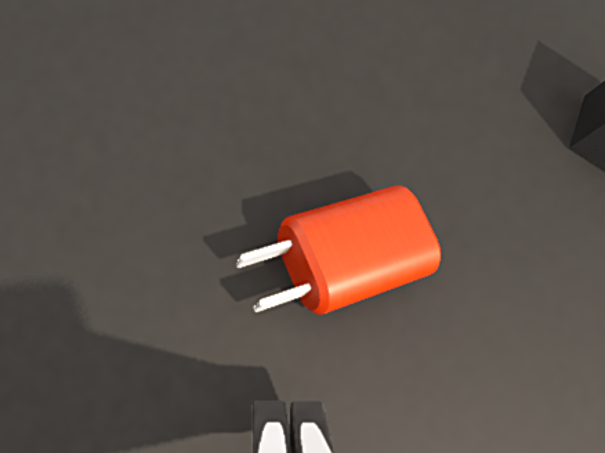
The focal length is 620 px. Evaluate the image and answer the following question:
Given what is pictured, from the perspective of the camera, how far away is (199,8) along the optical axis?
0.198 meters

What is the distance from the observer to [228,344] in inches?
6.29

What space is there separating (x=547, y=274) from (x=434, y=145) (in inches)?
2.18

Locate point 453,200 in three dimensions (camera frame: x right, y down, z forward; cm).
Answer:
(4.9, -0.8, 20.4)

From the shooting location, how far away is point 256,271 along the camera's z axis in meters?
0.170

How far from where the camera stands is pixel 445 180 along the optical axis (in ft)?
0.676

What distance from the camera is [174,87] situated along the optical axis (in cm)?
18.4

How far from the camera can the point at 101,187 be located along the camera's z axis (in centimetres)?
16.4

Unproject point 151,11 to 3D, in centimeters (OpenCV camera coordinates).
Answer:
(-4.7, -6.7, 19.2)

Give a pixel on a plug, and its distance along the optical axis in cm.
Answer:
[352,250], 16.3 cm

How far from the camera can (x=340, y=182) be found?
7.53 inches

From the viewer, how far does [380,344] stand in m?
0.175
